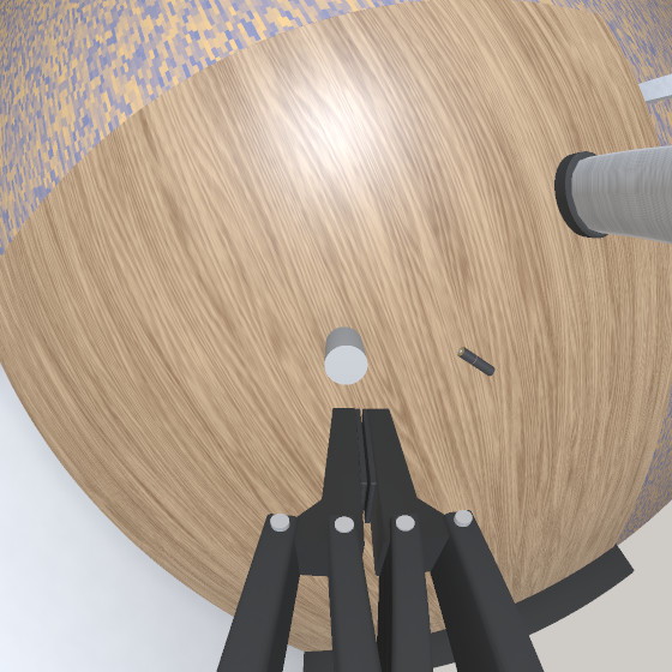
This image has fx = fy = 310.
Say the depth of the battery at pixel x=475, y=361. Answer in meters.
0.269 meters.
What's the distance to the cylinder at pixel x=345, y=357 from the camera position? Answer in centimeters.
22.7 centimeters.
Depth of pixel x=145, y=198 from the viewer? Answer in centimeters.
22.5 centimeters.
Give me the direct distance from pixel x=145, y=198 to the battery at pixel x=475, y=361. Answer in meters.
0.343 meters.
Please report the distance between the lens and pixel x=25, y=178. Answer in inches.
34.5 inches.
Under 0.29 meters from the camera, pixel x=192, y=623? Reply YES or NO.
NO.
